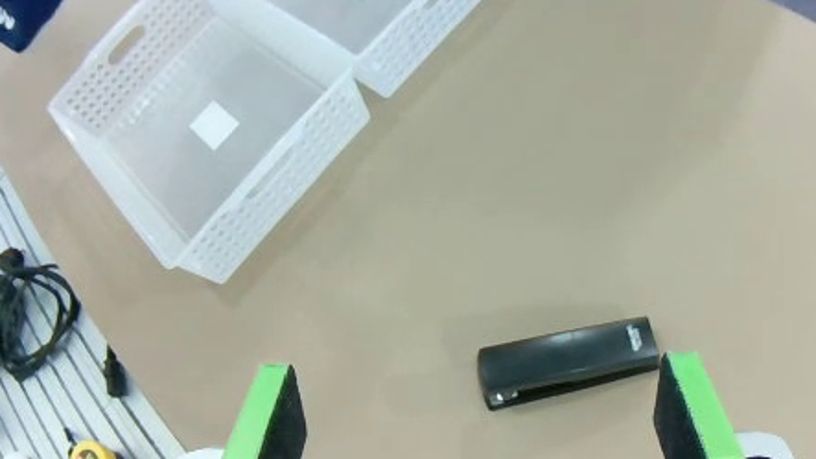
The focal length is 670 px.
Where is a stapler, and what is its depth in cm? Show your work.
Position in the image: (570, 364)
Edge pixels: (480, 381), (654, 340)
Span in pixels = √((654 − 480)² + (381 − 340)²) = 179 px
True span ≈ 11.3 cm
Depth = focal length × true span ÷ span in pixels = 670 × 11.3 ÷ 179 = 42.3 cm
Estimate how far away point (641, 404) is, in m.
0.42
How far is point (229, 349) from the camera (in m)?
0.51
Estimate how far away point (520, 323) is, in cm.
46.3
